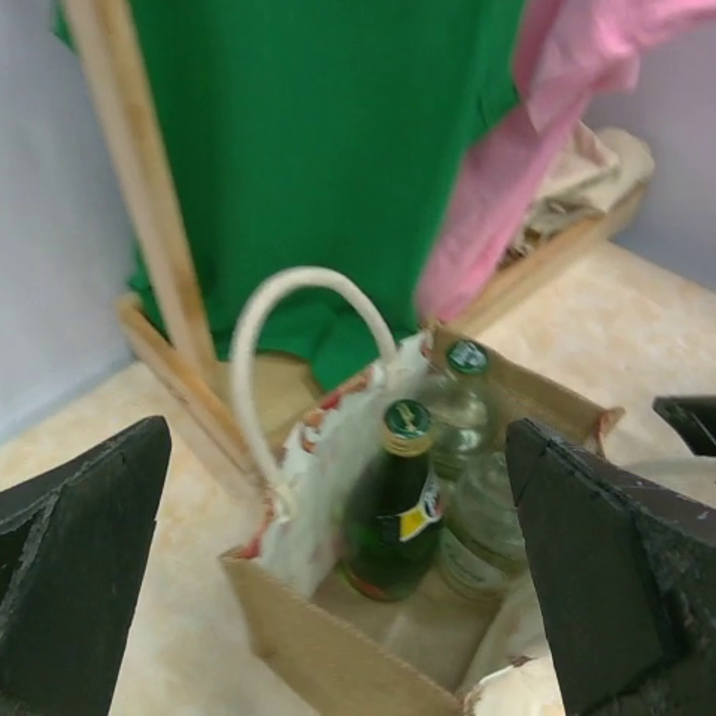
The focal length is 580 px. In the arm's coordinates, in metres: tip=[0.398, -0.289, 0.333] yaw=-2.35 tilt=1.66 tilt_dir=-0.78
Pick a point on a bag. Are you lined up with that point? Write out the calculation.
Bag: at (354, 655)
Spot straight below the gripper: (354, 655)
Gap right in the picture ≈ -0.001 m
Gap up in the picture ≈ 0.004 m
Picture right, in the arm's axes = (cos(yaw), sin(yaw)) = (cos(-2.35), sin(-2.35)) = (-0.703, -0.711)
Picture up, in the arm's axes = (-sin(yaw), cos(yaw)) = (0.711, -0.703)
Move = gap right × picture right + gap up × picture up = -0.001 × (-0.703, -0.711) + 0.004 × (0.711, -0.703) = (0.004, -0.002) m
Goal = tip + move = (0.398, -0.289) + (0.004, -0.002) = (0.402, -0.291) m
Distance to move = √(0.004² + (-0.002)²) = 0.004 m
Lined up (within 0.02 m)? 0.004 < 0.02, so yes
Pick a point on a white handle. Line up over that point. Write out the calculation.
White handle: at (282, 284)
Spot straight below the gripper: (354, 655)
Gap right in the picture ≈ -0.031 m
Gap up in the picture ≈ 0.134 m
Picture right, in the arm's axes = (cos(yaw), sin(yaw)) = (cos(-2.35), sin(-2.35)) = (-0.703, -0.711)
Picture up, in the arm's axes = (-sin(yaw), cos(yaw)) = (0.711, -0.703)
Move = gap right × picture right + gap up × picture up = -0.031 × (-0.703, -0.711) + 0.134 × (0.711, -0.703) = (0.117, -0.072) m
Goal = tip + move = (0.398, -0.289) + (0.117, -0.072) = (0.515, -0.361) m
Distance to move = √(0.117² + (-0.072)²) = 0.137 m
Lined up already (within 0.02 m)? 0.137 ≥ 0.02, so no
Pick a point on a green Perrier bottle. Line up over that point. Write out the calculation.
Green Perrier bottle: at (394, 510)
Spot straight below the gripper: (354, 655)
Gap right in the picture ≈ 0.023 m
Gap up in the picture ≈ 0.082 m
Picture right, in the arm's axes = (cos(yaw), sin(yaw)) = (cos(-2.35), sin(-2.35)) = (-0.703, -0.711)
Picture up, in the arm's axes = (-sin(yaw), cos(yaw)) = (0.711, -0.703)
Move = gap right × picture right + gap up × picture up = 0.023 × (-0.703, -0.711) + 0.082 × (0.711, -0.703) = (0.042, -0.074) m
Goal = tip + move = (0.398, -0.289) + (0.042, -0.074) = (0.440, -0.363) m
Distance to move = √(0.042² + (-0.074)²) = 0.085 m
Lined up already (within 0.02 m)? 0.085 ≥ 0.02, so no
